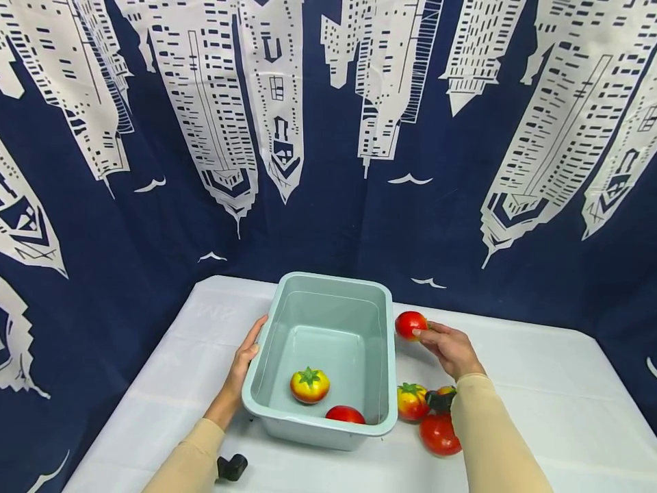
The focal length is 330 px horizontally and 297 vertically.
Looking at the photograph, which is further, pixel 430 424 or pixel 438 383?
pixel 438 383

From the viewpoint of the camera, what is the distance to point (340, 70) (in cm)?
48.7

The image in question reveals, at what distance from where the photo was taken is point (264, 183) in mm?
650

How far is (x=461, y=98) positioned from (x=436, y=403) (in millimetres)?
541

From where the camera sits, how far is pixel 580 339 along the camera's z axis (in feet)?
2.736

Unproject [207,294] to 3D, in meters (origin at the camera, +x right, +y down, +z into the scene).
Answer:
(-0.321, 0.142, 0.842)

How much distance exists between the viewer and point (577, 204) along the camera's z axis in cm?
58.7

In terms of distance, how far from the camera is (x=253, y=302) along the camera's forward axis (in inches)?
33.42

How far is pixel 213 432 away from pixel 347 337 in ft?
1.215

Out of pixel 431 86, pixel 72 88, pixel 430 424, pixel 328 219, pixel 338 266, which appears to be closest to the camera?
pixel 72 88

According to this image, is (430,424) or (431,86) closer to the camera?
(431,86)

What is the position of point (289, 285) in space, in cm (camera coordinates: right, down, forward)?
(-8.2, 9.0, 67.8)

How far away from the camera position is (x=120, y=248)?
0.547 metres

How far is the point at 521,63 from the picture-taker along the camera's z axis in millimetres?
498

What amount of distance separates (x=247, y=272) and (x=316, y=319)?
0.232 m

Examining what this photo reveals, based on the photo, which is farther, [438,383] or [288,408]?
[438,383]

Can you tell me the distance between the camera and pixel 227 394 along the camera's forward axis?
0.507 metres

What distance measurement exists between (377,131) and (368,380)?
53.9 cm

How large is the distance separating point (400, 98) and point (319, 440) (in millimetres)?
656

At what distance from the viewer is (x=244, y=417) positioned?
60.1 cm

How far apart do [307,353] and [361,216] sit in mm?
369

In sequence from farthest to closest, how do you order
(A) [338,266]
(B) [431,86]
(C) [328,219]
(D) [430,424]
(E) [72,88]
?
(A) [338,266] → (C) [328,219] → (D) [430,424] → (B) [431,86] → (E) [72,88]

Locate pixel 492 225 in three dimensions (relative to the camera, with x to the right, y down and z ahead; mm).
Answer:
(329, -46, 684)
